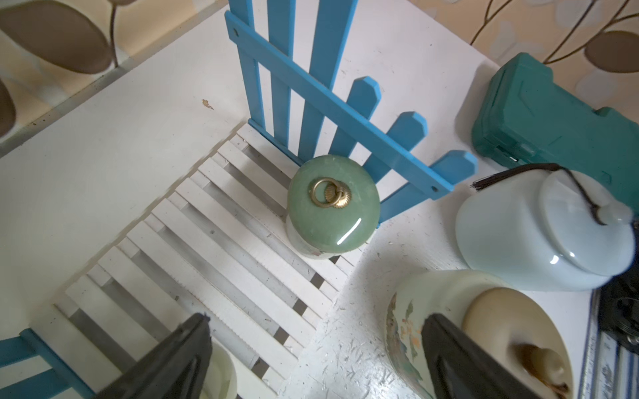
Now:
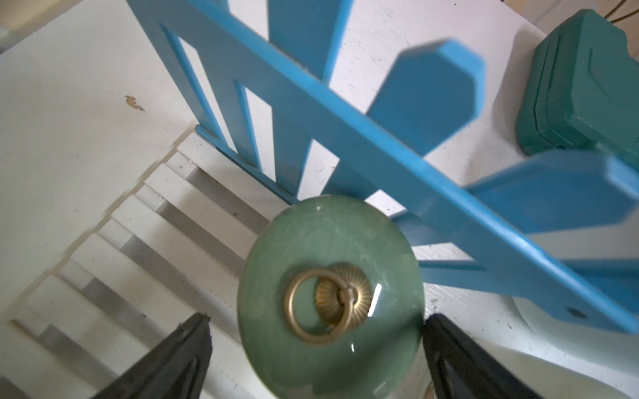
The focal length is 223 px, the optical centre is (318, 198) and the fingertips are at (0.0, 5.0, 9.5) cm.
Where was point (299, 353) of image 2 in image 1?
[315, 211]
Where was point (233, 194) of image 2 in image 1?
[270, 162]
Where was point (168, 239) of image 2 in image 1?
[231, 184]
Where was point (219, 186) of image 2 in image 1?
[262, 156]
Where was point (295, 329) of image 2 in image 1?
[314, 201]
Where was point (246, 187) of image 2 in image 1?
[279, 158]
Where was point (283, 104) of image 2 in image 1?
[311, 99]
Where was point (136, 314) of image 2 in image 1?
[214, 227]
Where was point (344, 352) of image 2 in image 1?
[335, 214]
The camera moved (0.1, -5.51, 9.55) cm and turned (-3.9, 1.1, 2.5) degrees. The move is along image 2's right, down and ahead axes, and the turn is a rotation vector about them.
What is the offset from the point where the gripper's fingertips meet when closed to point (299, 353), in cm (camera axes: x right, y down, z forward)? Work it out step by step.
In image 1: (315, 211)
Lens distortion: small
Corrected for the turn = (315, 211) rotated by (3.9, -1.1, -2.5) degrees = (311, 196)
Disparity in y = 196 - 353 = -157 px
Pixels from centre = 196 - 198 = -2 px
Depth = (focal length · move down - pixels from centre · move ahead) / disparity = (223 · (-5.51) - (-2) · 9.55) / (-157) = (-1228.73 - (-19.1)) / (-157) = -1209.63 / (-157) = 7.7 cm
Right of the camera ≈ -0.7 cm
Down from the camera ≈ 5.0 cm
From the fingertips = (right, down, depth) - fingertips = (-0.7, 5.0, 7.7) - (0.0, 5.0, 9.5) = (-0.7, 0.0, -1.8) cm
Between the fingers? yes
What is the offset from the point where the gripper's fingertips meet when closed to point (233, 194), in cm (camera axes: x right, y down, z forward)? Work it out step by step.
In image 1: (270, 162)
Lens distortion: small, but non-square pixels can throw off triangulation
Depth by eye ≈ 18.1 cm
Right of the camera = (x - centre x) · depth / focal length = (233 - 318) · 18.1 / 223 = -6.9 cm
Down from the camera = (y - centre y) · depth / focal length = (194 - 198) · 18.1 / 223 = -0.3 cm
From the fingertips = (right, down, depth) - fingertips = (-6.9, -0.3, 18.1) - (0.0, 5.0, 9.5) = (-6.9, -5.3, 8.6) cm
Between the fingers? no
